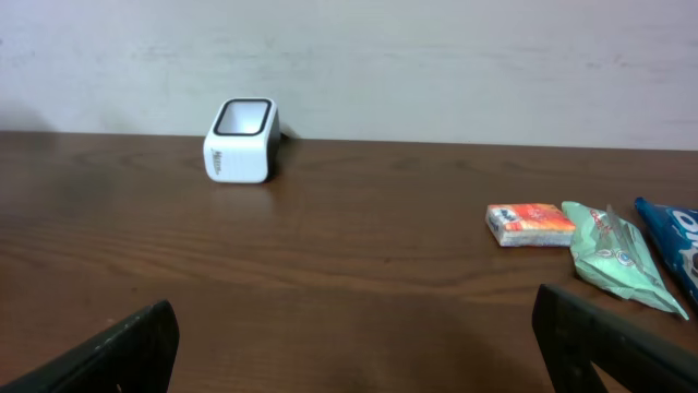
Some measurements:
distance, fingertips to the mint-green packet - 31.1 centimetres
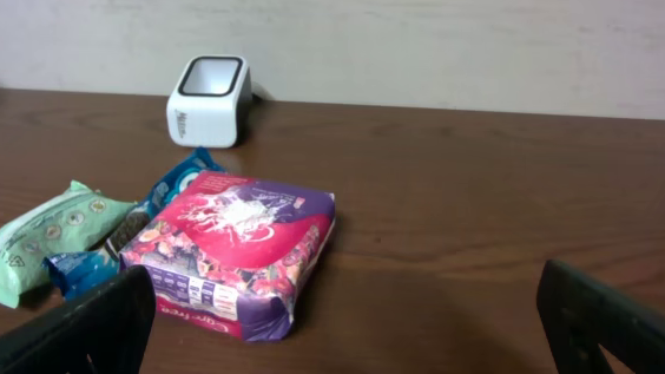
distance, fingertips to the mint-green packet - 31.2 centimetres
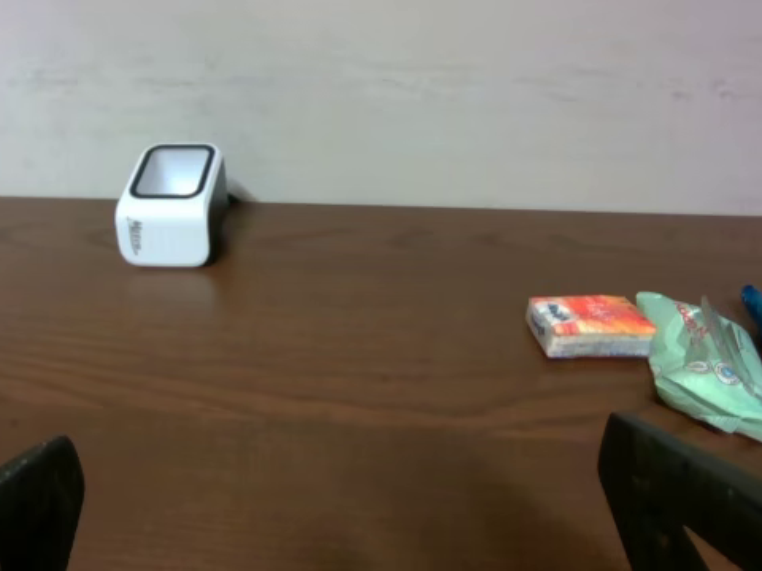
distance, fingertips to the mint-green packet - 31.5 centimetres
